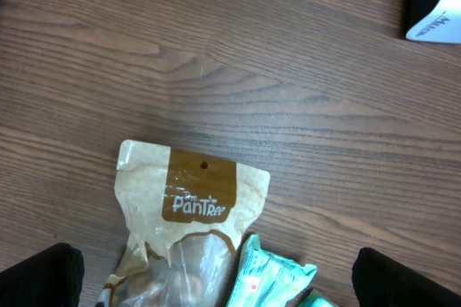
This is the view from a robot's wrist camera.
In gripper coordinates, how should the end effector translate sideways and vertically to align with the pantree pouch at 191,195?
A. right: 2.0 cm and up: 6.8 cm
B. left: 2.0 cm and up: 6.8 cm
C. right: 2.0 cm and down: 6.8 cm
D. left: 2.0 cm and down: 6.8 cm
D. left: 2.0 cm and down: 6.8 cm
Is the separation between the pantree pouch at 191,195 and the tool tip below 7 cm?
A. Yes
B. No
B. No
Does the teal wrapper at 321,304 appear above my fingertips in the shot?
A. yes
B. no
B. no
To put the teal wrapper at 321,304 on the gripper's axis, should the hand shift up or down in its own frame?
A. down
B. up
A. down
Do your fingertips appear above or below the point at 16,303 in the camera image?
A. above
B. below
A. above
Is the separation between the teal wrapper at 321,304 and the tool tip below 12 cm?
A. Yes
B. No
B. No
